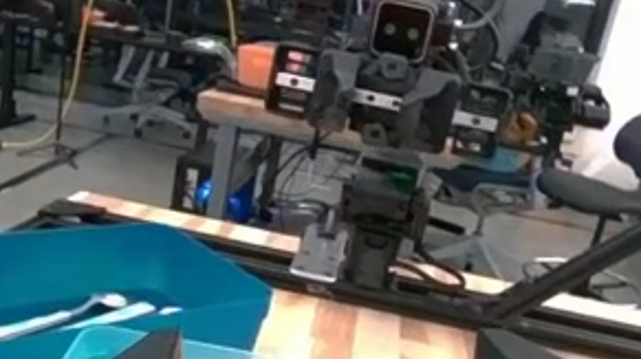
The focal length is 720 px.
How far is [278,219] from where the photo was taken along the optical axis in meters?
3.000

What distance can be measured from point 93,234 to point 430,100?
1.048 ft

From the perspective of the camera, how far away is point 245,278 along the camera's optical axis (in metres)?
0.599

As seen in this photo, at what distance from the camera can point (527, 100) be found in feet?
1.964

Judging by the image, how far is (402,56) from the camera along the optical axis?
57.1 centimetres

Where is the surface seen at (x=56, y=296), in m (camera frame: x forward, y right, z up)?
(0.619, -0.238, -0.105)

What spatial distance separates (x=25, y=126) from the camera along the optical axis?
436.7 centimetres

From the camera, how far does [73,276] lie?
62.7cm

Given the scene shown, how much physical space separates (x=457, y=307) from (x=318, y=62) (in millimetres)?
330

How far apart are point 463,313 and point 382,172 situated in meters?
0.171

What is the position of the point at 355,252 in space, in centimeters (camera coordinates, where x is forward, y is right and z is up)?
(77.1, 3.6, -7.9)

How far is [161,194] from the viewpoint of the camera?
143.62 inches

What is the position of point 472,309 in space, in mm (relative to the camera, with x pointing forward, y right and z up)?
(760, 159, -138)

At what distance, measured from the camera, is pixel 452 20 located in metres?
0.586

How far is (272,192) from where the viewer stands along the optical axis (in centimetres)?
299.8
